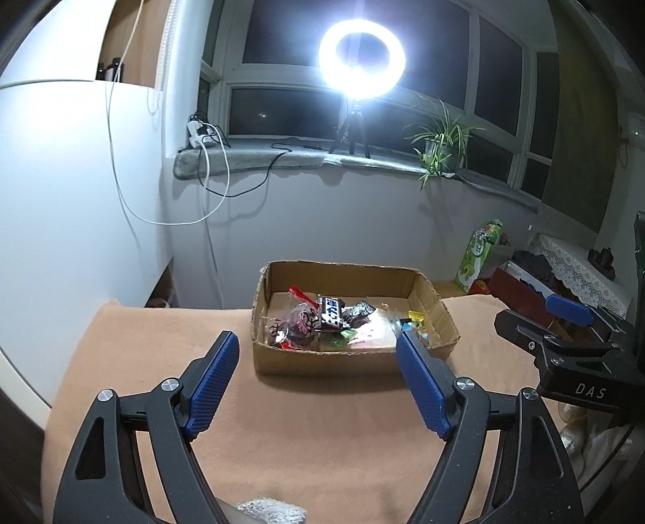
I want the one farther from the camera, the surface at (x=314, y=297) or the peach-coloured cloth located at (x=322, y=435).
The surface at (x=314, y=297) sits farther back.
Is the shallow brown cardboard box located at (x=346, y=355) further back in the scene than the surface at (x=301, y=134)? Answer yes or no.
No.
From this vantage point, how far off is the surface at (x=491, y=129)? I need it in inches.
About 52.8 inches.
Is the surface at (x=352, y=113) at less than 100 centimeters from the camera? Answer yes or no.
Yes.
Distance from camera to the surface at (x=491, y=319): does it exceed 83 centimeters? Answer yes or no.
No.
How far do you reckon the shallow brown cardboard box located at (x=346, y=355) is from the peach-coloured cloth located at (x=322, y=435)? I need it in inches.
approx 3.7 inches
